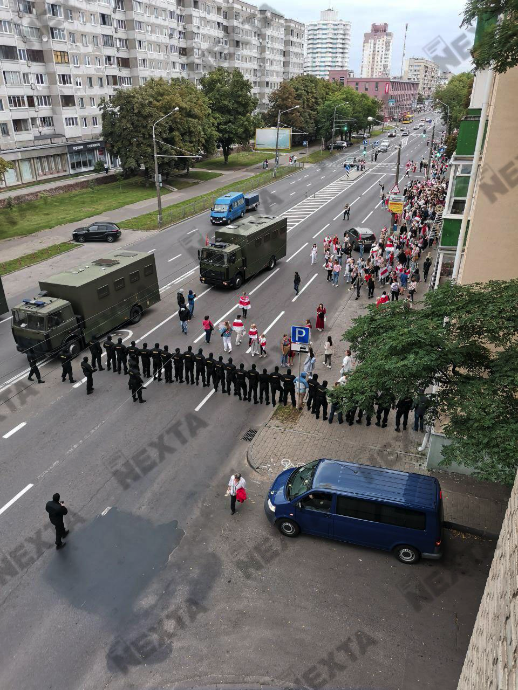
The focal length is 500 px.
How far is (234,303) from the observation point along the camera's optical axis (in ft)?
80.7

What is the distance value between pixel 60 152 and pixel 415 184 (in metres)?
37.4

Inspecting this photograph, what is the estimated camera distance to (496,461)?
834cm

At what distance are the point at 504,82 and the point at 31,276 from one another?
83.4 feet

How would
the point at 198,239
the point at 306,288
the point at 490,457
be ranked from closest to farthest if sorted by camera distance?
the point at 490,457 → the point at 306,288 → the point at 198,239

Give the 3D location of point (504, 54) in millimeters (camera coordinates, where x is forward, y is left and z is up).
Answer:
(9195, -4495, 5324)

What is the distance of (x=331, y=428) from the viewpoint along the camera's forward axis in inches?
586

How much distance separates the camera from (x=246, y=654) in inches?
337

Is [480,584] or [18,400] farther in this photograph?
[18,400]

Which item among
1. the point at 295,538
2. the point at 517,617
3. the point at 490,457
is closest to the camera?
the point at 517,617

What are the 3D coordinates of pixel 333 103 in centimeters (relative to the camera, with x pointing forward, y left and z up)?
(7888, -1172, 3788)

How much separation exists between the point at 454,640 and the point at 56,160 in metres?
58.0

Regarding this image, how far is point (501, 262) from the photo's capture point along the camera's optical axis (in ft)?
39.1

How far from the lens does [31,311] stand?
17.7 metres

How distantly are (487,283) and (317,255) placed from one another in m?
22.1

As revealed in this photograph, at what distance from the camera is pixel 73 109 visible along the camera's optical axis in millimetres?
55188

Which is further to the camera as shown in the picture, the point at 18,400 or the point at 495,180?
the point at 18,400

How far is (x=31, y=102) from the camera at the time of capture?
5103cm

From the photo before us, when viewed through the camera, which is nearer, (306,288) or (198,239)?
(306,288)

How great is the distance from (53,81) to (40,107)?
3045mm

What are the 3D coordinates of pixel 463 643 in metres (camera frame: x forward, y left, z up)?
(8.65, -3.52, -5.15)

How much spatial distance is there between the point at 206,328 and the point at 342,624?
12510 millimetres

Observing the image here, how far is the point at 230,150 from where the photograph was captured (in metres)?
71.1
